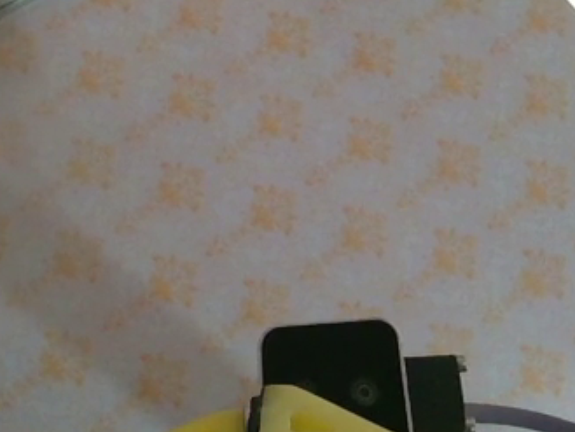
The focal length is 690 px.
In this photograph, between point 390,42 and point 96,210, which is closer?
point 96,210

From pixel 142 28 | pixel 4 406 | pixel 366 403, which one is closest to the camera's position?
pixel 366 403

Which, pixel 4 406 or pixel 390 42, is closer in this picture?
pixel 4 406

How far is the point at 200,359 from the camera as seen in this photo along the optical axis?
66.2cm

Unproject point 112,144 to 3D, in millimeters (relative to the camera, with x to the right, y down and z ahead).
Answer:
(-175, -72, 676)

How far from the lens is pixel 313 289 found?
687mm

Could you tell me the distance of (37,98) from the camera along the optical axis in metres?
0.670

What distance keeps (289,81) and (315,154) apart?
82 millimetres

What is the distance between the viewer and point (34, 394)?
0.634 metres

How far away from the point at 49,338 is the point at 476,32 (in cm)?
54.1

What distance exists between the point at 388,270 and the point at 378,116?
0.159m

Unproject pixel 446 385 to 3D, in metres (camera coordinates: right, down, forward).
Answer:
(0.046, 0.049, 0.204)

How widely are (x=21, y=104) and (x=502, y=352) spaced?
1.768ft

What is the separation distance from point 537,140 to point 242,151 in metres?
0.312

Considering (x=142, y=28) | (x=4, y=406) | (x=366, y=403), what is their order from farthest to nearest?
(x=142, y=28) > (x=4, y=406) > (x=366, y=403)

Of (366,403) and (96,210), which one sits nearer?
(366,403)

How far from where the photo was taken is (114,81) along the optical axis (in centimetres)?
68.5

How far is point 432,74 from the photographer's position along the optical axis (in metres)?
0.733

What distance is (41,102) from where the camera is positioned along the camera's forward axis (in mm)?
670

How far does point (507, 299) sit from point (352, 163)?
207 mm

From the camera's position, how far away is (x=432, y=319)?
699mm

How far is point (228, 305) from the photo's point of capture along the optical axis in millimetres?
672

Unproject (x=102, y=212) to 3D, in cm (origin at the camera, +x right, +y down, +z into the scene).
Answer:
(-18.2, -0.4, 66.6)
